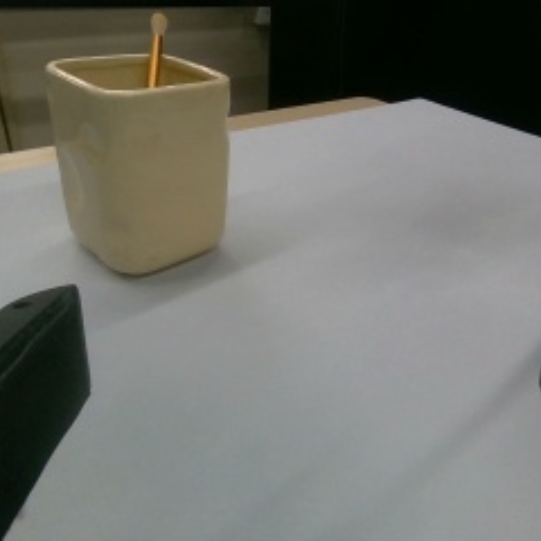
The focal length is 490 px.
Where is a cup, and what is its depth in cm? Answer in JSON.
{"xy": [140, 140], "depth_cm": 24.4}
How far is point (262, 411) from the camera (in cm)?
21.8
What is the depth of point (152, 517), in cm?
17.4
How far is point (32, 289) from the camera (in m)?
0.278
